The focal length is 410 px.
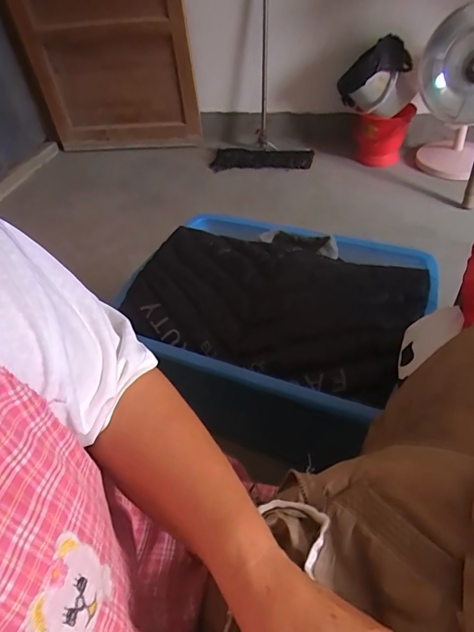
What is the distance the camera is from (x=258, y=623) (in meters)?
0.21

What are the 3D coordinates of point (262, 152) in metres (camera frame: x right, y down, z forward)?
(0.124, -0.778, 1.966)

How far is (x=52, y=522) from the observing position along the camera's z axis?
206 mm

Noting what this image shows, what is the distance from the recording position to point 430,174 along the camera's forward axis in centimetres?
179.4

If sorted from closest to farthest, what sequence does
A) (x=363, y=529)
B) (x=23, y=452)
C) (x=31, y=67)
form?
(x=23, y=452) < (x=363, y=529) < (x=31, y=67)

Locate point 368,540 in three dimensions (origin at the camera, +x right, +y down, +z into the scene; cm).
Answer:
(11.1, 18.8, 34.5)

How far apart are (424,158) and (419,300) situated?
1.66 m

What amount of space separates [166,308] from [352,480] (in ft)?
1.70

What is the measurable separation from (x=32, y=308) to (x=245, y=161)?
193.7 centimetres

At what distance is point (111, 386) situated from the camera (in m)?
0.30

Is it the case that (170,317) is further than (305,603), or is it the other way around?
(170,317)

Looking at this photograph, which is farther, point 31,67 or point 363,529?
point 31,67

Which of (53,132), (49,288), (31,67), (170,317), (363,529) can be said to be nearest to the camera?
(49,288)

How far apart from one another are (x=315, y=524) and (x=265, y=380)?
1.154 feet

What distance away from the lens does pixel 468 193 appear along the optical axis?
1586 millimetres

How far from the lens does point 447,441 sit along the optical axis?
37.0cm

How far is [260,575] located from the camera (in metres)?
0.22

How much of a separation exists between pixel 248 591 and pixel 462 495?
7.36 inches

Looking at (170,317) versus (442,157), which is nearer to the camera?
(170,317)

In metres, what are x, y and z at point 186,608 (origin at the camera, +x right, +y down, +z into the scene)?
(-0.040, 0.230, 0.325)

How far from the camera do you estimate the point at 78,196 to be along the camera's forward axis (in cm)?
200.0

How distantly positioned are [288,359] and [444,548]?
1.378 ft

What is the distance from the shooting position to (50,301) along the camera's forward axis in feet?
0.84
